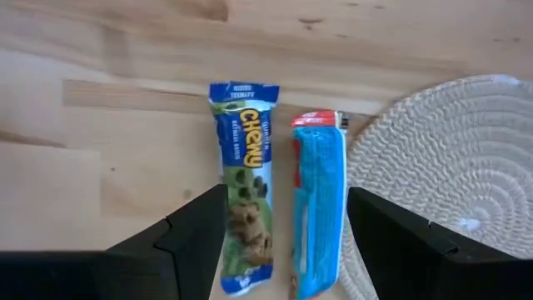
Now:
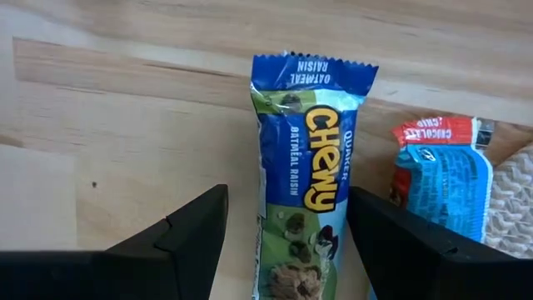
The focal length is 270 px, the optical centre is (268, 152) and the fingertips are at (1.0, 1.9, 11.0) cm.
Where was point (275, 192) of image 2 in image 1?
[227, 158]
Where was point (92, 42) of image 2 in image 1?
[113, 79]
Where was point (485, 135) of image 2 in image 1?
[345, 120]
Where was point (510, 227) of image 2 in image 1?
[366, 173]
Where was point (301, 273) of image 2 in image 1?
[247, 207]
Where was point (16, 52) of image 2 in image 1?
[64, 88]
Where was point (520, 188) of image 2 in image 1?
[367, 149]
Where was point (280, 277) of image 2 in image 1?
[235, 212]
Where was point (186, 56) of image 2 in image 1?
[170, 85]
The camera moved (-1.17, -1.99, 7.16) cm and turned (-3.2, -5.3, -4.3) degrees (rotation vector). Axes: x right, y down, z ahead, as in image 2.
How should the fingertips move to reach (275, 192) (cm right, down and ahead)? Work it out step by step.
Match in image 1: (227, 158)
Lens distortion: small
With the camera's turn undone = (227, 158) rotated by (3.2, 5.3, 4.3) degrees = (252, 141)
Disparity in y = 141 - 192 = -51 px
Pixels from centre = 141 - 152 = -11 px
Depth = (focal length * move down - pixels from centre * move ahead) / disparity = (270 * (-1.99) - (-11) * 7.16) / (-51) = (-537.3 - (-78.76)) / (-51) = -458.54 / (-51) = 9.0 cm
Right of the camera = (x - centre x) * depth / focal length = (275 - 268) * 9.0 / 270 = 0.2 cm
Down from the camera = (y - centre y) * depth / focal length = (192 - 152) * 9.0 / 270 = 1.3 cm
From the fingertips = (right, down, depth) - fingertips = (0.2, 1.3, 9.0) - (1.0, 1.9, 11.0) = (-0.8, -0.6, -2.0) cm
Between the fingers? maybe
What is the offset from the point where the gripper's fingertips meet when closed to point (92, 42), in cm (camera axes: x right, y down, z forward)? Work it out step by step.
Match in image 1: (113, 79)
Lens distortion: small
With the camera's turn undone = (113, 79) rotated by (3.2, 5.3, 4.3) degrees = (148, 56)
Disparity in x = 148 - 92 = 56 px
Pixels from centre = 148 - 268 = -120 px
Depth = (focal length * move right - pixels from centre * move ahead) / disparity = (270 * (-1.17) - (-120) * 7.16) / 56 = (-315.9 - (-859.2)) / 56 = 543.3 / 56 = 9.7 cm
Right of the camera = (x - centre x) * depth / focal length = (92 - 268) * 9.7 / 270 = -6.3 cm
Down from the camera = (y - centre y) * depth / focal length = (42 - 152) * 9.7 / 270 = -4.0 cm
From the fingertips = (right, down, depth) - fingertips = (-6.3, -4.0, 9.7) - (1.0, 1.9, 11.0) = (-7.3, -5.9, -1.3) cm
Between the fingers? no
